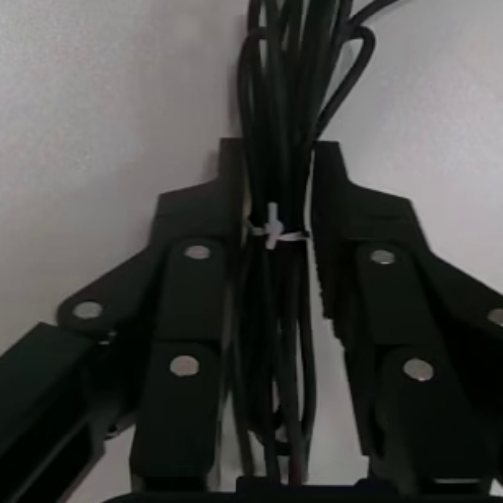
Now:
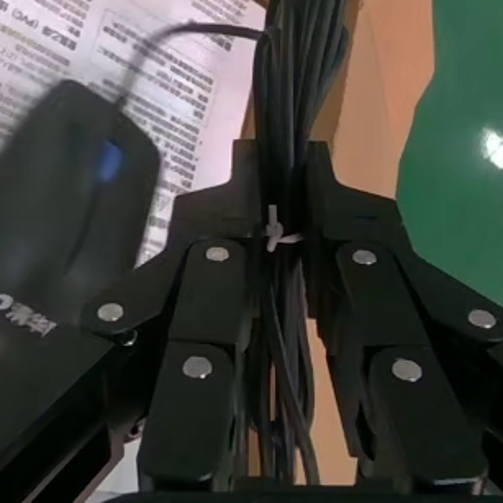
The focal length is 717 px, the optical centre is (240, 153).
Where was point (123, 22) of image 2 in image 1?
out of view
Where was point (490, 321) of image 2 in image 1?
on the gripper
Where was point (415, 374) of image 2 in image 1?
on the gripper
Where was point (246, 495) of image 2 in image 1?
on the gripper
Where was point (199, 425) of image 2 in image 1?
on the gripper
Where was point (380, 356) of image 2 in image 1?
on the gripper
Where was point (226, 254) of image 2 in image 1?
on the gripper
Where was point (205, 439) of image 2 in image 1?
on the gripper
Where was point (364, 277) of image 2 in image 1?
on the gripper
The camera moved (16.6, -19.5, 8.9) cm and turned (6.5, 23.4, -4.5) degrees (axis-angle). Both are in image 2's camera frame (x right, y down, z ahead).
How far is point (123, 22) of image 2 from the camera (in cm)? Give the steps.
In image 1: out of view, so can't triangulate
Depth by eye: about 26.8 cm
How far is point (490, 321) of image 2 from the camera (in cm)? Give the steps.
In image 1: it moves with the camera, so can't triangulate
Depth by eye: about 10.0 cm
